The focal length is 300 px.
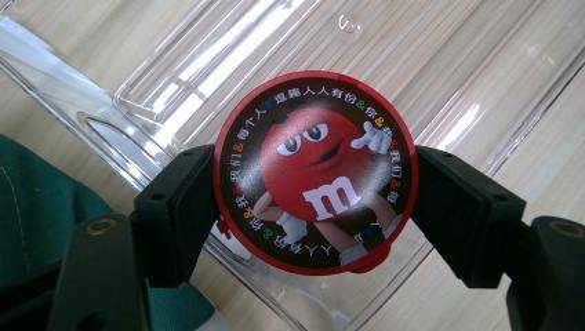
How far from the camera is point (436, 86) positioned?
180 millimetres

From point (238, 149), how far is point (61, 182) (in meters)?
0.100

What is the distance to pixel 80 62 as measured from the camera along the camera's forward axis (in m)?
0.175

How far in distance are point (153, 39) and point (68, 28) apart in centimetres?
5.1

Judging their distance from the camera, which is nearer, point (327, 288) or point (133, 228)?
point (133, 228)

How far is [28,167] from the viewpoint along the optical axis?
5.02 inches

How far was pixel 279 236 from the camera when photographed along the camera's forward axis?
8.8cm

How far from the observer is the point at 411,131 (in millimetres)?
178

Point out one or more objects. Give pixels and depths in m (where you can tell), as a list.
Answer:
- clear plastic tray [207, 62]
- round red candy tin [315, 170]: 0.090 m

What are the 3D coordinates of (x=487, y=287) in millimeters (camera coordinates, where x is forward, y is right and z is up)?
(76, 50, -31)

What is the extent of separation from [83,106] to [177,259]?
0.482 feet

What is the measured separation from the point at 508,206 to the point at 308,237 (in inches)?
2.00

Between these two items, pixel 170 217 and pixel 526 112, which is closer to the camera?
pixel 170 217

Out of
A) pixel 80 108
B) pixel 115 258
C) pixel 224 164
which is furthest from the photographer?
pixel 80 108

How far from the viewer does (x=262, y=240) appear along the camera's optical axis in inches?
3.47

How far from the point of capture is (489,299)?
174mm

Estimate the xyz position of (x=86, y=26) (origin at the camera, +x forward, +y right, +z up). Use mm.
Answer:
(176, -122, 82)

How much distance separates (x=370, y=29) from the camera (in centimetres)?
18.0
